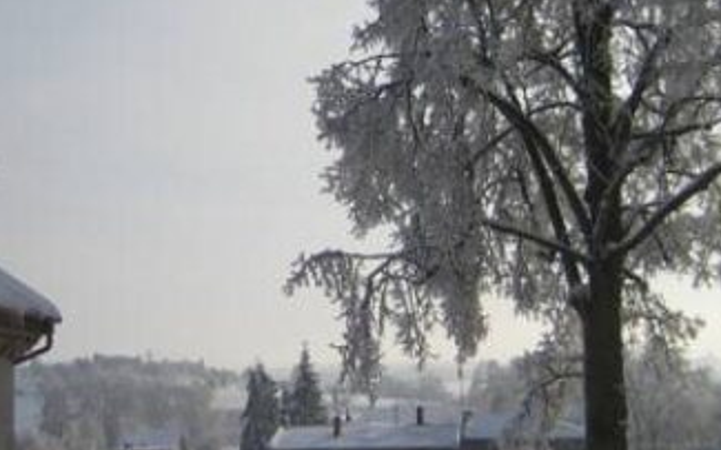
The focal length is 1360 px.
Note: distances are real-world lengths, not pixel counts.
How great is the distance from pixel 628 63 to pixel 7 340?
10893 mm

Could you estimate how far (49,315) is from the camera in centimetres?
2053

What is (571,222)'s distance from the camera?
2482 cm

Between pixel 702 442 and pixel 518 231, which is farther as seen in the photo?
pixel 702 442

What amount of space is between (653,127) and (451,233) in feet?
14.6

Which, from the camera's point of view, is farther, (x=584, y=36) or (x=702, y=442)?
(x=702, y=442)

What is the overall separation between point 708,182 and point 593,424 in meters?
4.38

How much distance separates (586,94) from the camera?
2231 centimetres

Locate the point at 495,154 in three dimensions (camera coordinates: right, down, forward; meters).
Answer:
(2.33, -1.22, 23.94)

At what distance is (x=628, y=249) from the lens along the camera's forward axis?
2282 centimetres

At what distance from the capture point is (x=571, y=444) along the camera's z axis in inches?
3049

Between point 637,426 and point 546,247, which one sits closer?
point 546,247

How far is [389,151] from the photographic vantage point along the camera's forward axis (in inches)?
845

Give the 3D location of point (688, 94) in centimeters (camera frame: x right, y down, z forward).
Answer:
(506, -202, 2172)

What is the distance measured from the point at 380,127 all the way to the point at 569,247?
12.4 feet

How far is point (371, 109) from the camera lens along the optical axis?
846 inches

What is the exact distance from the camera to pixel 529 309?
24.6 m

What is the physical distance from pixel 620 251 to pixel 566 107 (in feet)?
9.05

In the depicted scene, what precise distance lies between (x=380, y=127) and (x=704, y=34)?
5.00 meters

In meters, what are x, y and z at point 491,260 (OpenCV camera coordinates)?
(2.22, 0.61, 23.53)

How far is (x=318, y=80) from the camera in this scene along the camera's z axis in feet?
72.2
